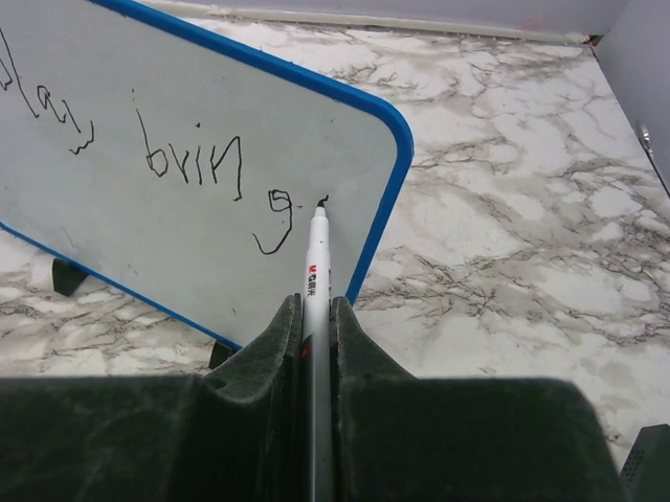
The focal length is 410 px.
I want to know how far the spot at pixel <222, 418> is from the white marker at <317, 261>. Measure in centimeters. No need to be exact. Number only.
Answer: 11
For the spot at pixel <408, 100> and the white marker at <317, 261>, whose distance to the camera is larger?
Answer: spot at pixel <408, 100>
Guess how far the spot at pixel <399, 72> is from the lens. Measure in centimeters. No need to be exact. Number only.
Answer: 50
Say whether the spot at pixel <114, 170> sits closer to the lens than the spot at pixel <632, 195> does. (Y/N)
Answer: Y
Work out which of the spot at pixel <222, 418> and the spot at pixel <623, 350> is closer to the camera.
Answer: spot at pixel <222, 418>
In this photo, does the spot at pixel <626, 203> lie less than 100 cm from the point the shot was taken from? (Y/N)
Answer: Y
